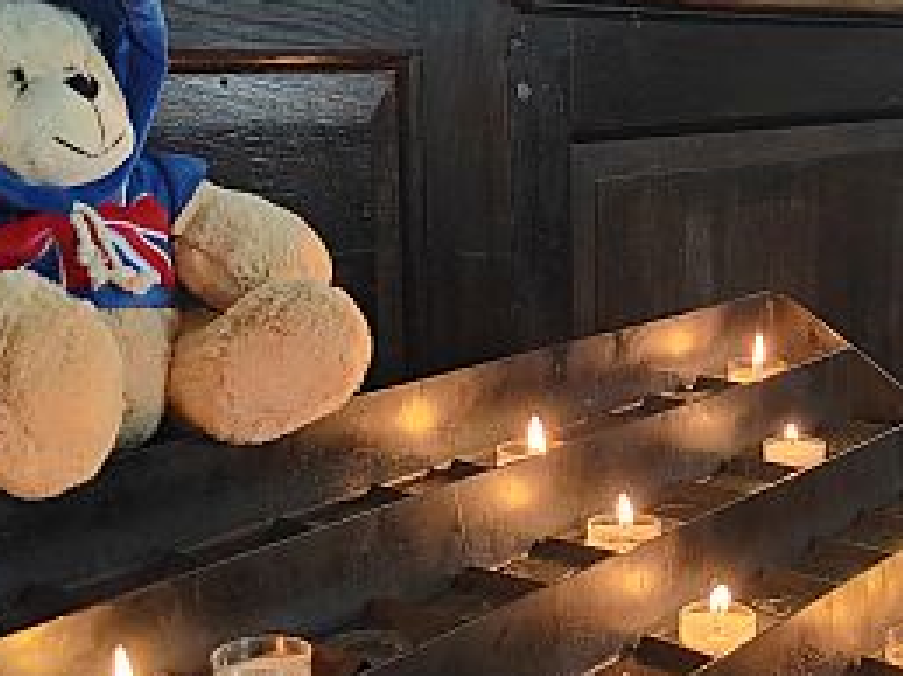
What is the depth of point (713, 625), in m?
1.03
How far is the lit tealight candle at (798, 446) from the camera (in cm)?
126.9
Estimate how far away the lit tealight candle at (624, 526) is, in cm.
110.1
